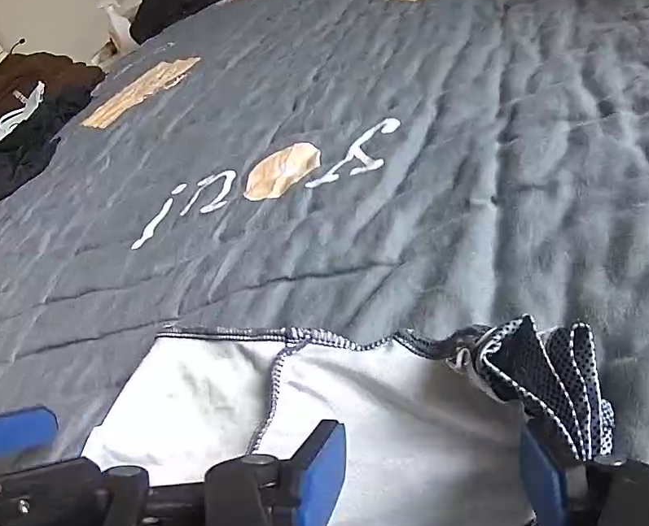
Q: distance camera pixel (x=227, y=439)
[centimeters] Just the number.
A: 21.2
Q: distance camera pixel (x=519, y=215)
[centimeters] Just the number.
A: 26.8
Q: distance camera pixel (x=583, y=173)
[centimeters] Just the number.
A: 26.7
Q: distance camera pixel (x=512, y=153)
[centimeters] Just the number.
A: 30.9
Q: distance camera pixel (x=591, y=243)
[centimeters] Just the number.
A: 23.2
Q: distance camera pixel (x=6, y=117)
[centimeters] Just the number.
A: 127.9
